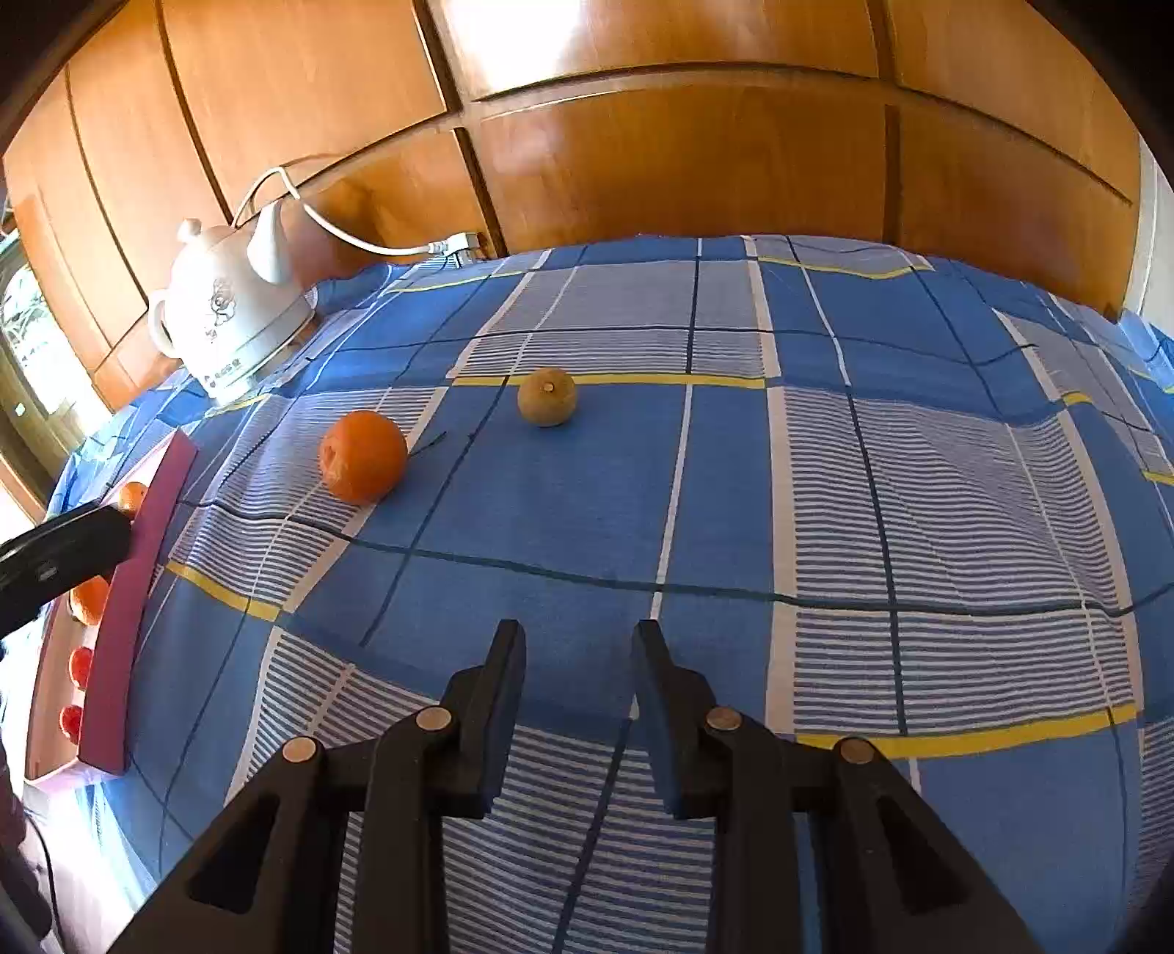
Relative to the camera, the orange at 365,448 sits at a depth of 17.0cm.
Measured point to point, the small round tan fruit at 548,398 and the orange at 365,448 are 8.0cm apart.
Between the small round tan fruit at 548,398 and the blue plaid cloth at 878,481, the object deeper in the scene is the small round tan fruit.
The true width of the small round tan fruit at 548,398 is 2.5cm.
